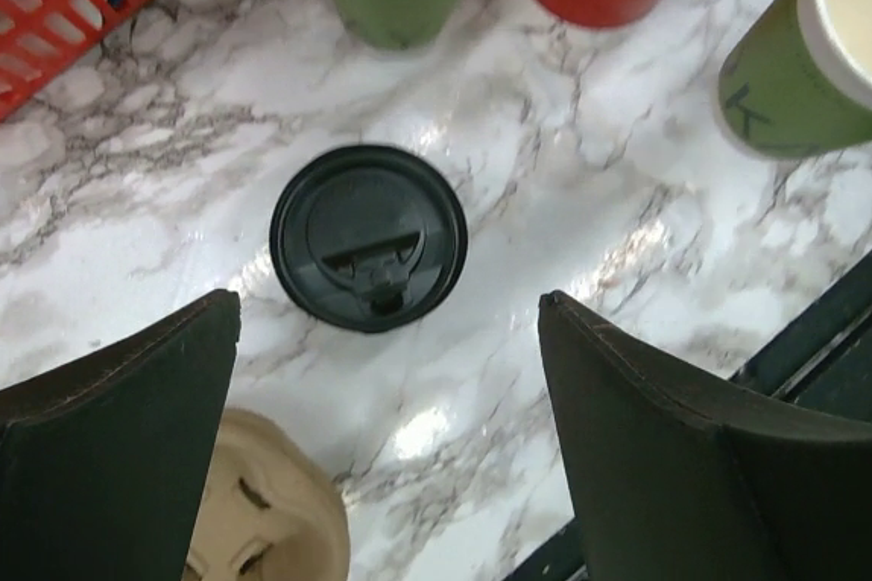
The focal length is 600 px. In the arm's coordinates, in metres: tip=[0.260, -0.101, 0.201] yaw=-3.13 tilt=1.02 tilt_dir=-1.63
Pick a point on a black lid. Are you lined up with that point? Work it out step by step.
Black lid: at (369, 222)
Spot straight below the gripper: (367, 311)
Gap right in the image ≈ 0.000 m
Gap up in the image ≈ 0.043 m
Image right, in the arm's axes = (cos(yaw), sin(yaw)) = (cos(-3.13), sin(-3.13)) = (-1.000, -0.012)
Image up, in the arm's axes = (-sin(yaw), cos(yaw)) = (0.012, -1.000)
Move = gap right × image right + gap up × image up = 0.000 × (-1.000, -0.012) + 0.043 × (0.012, -1.000) = (0.001, -0.043) m
Target = tip + move = (0.260, -0.101) + (0.001, -0.043) = (0.261, -0.144) m
Length of the move = √(0.001² + (-0.043)²) = 0.043 m
Lined up (within 0.02 m)? 0.043 ≥ 0.02, so no
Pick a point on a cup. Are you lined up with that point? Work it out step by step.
Cup: at (397, 9)
Spot straight below the gripper: (367, 311)
Gap right in the image ≈ 0.012 m
Gap up in the image ≈ 0.139 m
Image right, in the arm's axes = (cos(yaw), sin(yaw)) = (cos(-3.13), sin(-3.13)) = (-1.000, -0.012)
Image up, in the arm's axes = (-sin(yaw), cos(yaw)) = (0.012, -1.000)
Move = gap right × image right + gap up × image up = 0.012 × (-1.000, -0.012) + 0.139 × (0.012, -1.000) = (-0.010, -0.139) m
Target = tip + move = (0.260, -0.101) + (-0.010, -0.139) = (0.250, -0.240) m
Length of the move = √((-0.010)² + (-0.139)²) = 0.139 m
Lined up (within 0.02 m)? 0.139 ≥ 0.02, so no
